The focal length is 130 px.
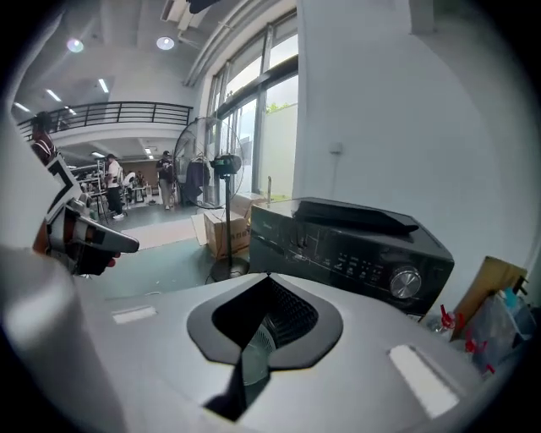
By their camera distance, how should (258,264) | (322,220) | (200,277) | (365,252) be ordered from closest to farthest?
1. (365,252)
2. (322,220)
3. (258,264)
4. (200,277)

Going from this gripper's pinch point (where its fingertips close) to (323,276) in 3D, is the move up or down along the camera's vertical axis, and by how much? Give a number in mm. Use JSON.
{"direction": "down", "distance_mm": 101}

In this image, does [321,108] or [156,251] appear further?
[156,251]

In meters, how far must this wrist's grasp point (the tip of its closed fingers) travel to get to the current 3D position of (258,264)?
0.399

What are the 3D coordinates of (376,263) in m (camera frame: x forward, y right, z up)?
(0.193, 0.202, -0.096)

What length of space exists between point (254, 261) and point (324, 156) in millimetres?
934

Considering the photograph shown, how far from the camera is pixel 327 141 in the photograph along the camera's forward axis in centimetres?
89.4

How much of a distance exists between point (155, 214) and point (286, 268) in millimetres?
3866

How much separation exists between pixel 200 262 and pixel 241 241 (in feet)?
1.745

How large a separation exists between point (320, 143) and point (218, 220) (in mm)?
1235

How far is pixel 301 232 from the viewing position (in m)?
0.307

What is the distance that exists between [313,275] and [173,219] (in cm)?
320.1

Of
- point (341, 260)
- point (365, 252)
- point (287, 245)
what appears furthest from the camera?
point (287, 245)

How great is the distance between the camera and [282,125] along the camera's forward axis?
1511 millimetres

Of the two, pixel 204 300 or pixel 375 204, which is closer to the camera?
pixel 204 300

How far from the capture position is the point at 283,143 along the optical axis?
1.543 m

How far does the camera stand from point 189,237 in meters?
1.821

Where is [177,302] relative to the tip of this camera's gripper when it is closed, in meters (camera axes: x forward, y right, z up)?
(-0.053, -0.045, 0.003)

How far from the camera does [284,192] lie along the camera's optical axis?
1.639 m

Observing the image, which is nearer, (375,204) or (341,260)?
(341,260)

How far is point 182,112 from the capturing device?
3.483 metres

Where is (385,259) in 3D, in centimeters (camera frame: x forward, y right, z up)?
(18.1, 21.4, -8.6)

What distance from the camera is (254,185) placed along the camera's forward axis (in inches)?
80.45

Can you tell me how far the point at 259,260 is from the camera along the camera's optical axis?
18.15 inches

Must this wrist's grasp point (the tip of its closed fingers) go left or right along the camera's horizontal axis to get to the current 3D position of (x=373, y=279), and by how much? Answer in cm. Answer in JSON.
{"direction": "right", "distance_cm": 21.2}

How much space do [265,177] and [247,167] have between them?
503 mm

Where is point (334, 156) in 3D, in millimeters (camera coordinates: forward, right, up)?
(880, 491, 441)
